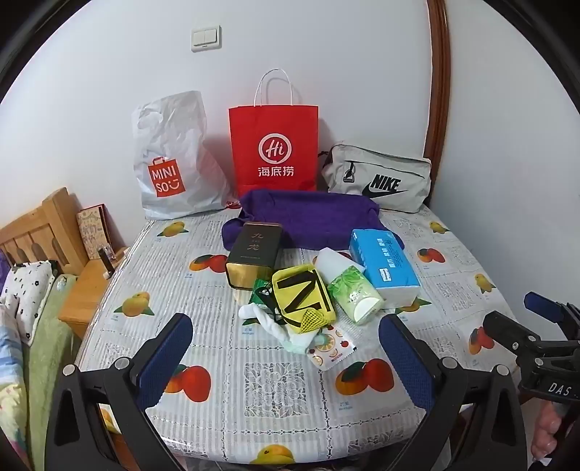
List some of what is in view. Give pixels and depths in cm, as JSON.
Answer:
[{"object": "green tissue pack", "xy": [357, 297], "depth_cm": 29.6}, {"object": "dark box", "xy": [254, 254], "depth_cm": 35.2}, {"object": "table", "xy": [254, 406], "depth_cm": 22.3}, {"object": "purple towel", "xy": [308, 219], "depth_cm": 54.7}, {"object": "grey Nike pouch", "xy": [381, 178], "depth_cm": 56.8}, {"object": "white Miniso bag", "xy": [170, 159], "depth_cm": 42.9}]

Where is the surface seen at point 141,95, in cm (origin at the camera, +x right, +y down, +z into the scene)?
(-45.7, -49.4, 45.6)

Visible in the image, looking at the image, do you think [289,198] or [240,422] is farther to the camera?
[289,198]

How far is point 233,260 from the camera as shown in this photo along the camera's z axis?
1.126ft

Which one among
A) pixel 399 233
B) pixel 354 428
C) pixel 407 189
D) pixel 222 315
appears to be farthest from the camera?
pixel 407 189

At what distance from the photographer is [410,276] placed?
1.058ft

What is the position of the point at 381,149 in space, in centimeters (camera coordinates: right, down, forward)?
(28.1, -30.5, 56.7)

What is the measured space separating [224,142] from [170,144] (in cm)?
22.9

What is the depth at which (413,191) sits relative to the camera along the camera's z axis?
574 millimetres

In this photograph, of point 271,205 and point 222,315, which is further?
point 271,205

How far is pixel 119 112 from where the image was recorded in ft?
1.529

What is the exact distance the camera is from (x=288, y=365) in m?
0.270

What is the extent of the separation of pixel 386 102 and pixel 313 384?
0.815 meters

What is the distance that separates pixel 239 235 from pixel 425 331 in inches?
14.35

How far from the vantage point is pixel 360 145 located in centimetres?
56.5

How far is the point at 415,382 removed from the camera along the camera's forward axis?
6.6 cm

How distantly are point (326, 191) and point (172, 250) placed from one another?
49.4 cm

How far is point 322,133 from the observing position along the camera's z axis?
634 mm
